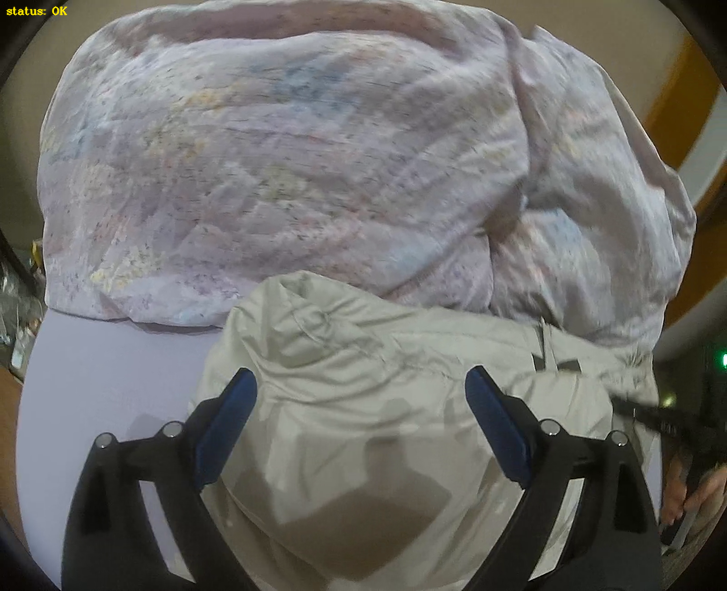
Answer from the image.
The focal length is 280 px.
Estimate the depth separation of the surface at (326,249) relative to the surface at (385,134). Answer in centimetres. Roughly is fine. roughly 4 cm
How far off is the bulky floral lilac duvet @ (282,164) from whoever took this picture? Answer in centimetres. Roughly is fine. roughly 17 cm
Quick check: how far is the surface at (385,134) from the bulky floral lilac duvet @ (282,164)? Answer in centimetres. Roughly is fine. roughly 8 cm
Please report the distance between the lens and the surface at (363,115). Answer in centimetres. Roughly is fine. roughly 17 cm
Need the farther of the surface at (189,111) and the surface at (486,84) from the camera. the surface at (486,84)
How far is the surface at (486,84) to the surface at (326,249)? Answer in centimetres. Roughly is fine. roughly 19 cm
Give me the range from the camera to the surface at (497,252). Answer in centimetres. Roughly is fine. roughly 29 cm
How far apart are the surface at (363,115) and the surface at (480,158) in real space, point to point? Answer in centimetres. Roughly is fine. roughly 10 cm
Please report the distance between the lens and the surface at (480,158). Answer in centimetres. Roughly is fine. roughly 20 cm
